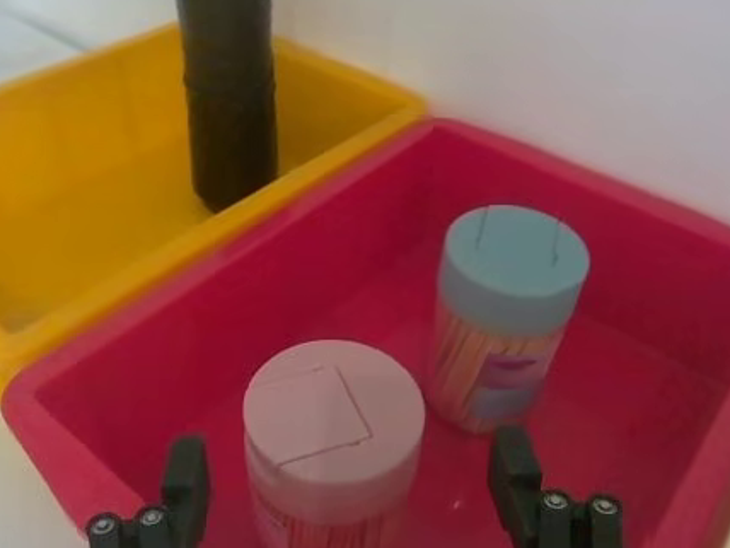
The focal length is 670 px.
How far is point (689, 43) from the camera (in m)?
0.25
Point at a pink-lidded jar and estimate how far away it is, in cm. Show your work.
Position in the image: (331, 410)
Edges: (250, 469), (417, 461)
Size in pixels = √((417 - 250)² + (469 - 461)²) = 167 px
Physical size ≈ 4.4 cm
Distance from the camera = focal length × physical size / size in pixels = 670 × 4.4 / 167 = 17.7 cm
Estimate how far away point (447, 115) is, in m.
0.34
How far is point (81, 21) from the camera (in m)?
0.52
